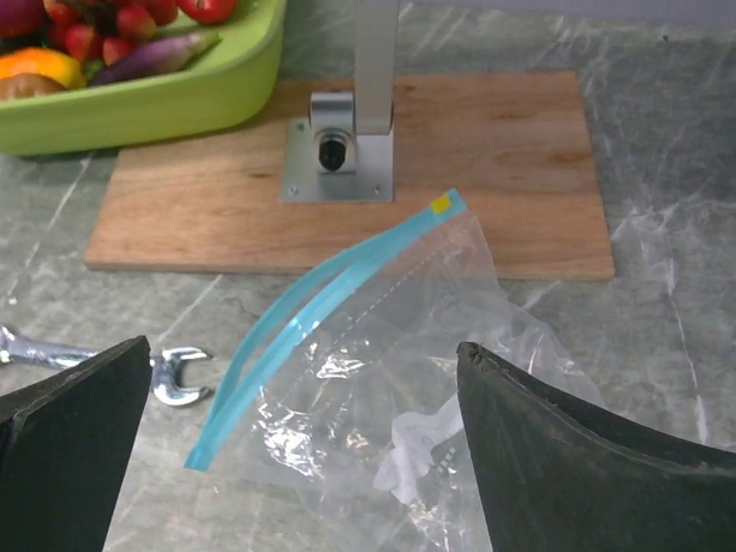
### How far is the lime-green tray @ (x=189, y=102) laterally from where the fingertips are?
left 110 millimetres

### The steel wrench, left or right of the fingertips, and how much?
left 261 millimetres

### Give the depth of the steel wrench relative to the camera.
437 millimetres

